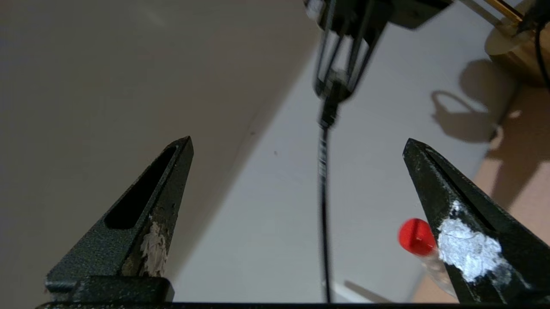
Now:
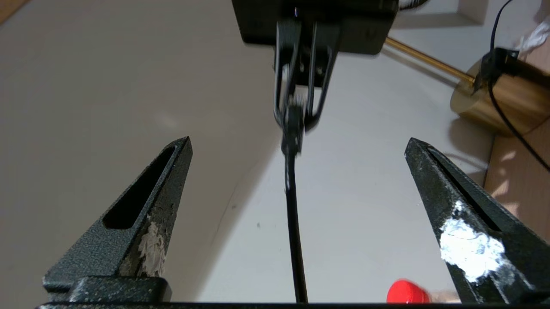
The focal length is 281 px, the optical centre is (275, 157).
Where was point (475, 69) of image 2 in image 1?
[524, 6]
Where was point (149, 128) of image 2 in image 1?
[166, 43]
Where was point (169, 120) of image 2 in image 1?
[187, 35]
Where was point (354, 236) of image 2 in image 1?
[363, 170]
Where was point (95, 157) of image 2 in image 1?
[110, 71]
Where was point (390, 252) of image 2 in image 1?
[393, 187]
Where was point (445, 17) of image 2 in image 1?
out of view
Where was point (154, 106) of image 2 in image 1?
[170, 17]
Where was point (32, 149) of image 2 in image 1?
[41, 55]
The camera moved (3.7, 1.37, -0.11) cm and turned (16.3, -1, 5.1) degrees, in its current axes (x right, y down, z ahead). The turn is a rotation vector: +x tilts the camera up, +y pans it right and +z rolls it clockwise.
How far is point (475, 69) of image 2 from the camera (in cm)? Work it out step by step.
In image 1: (524, 6)
Lens distortion: small
Without the rotation = (524, 6) rotated by (-16.3, 1, -5.1) degrees = (495, 77)
Parallax in x = 495 - 475 = 20 px
Pixels from centre = 495 - 275 = 220 px
Depth = (focal length * move right - pixels from centre * move ahead) / parallax = (281 * 3.7 - 220 * (-0.11)) / 20 = (1039.7 - (-24.2)) / 20 = 1063.9 / 20 = 53.2 cm
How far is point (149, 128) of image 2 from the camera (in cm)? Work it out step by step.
In image 1: (166, 43)
Lens distortion: small
Without the rotation = (166, 43) rotated by (-16.3, 1, -5.1) degrees = (173, 138)
Parallax in x = 173 - 149 = 24 px
Pixels from centre = 173 - 275 = -102 px
Depth = (focal length * move right - pixels from centre * move ahead) / parallax = (281 * 3.7 - (-102) * (-0.11)) / 24 = (1039.7 - 11.22) / 24 = 1028.48 / 24 = 42.9 cm
